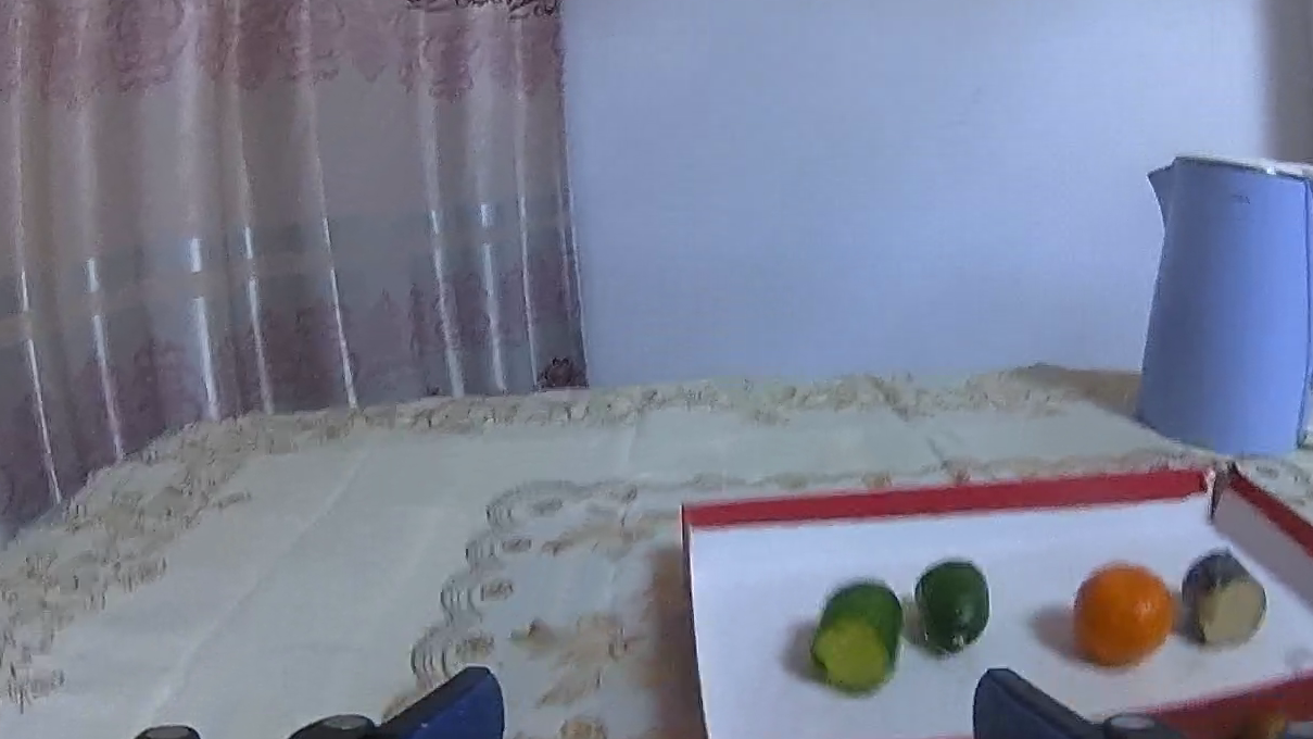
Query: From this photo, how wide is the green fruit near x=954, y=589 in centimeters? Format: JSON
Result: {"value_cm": 2.9}
